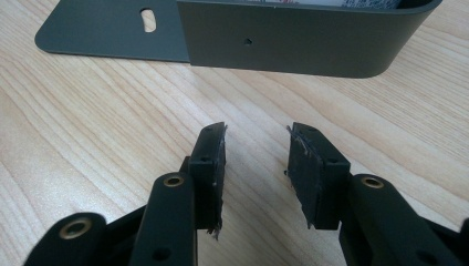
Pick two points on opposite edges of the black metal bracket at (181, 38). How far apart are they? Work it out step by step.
Actual size ≈ 21.2 cm
Opposite edges: (35, 38), (408, 38)
Size in the image = 408 - 35 = 373 px
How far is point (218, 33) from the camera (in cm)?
11.8
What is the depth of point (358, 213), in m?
0.058
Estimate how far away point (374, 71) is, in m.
0.132
